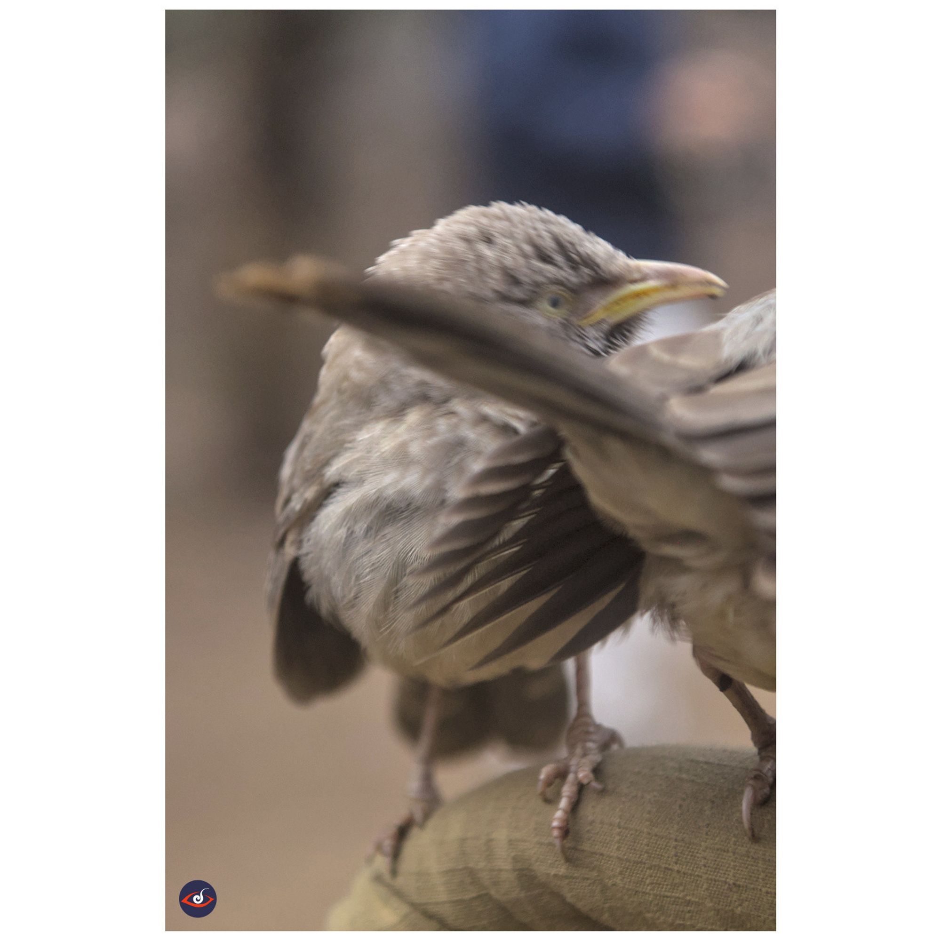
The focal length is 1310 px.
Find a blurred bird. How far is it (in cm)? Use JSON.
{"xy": [425, 466], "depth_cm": 20.5}
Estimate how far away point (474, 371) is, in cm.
15.5
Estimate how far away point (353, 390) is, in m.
0.22
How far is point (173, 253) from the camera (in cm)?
21.5
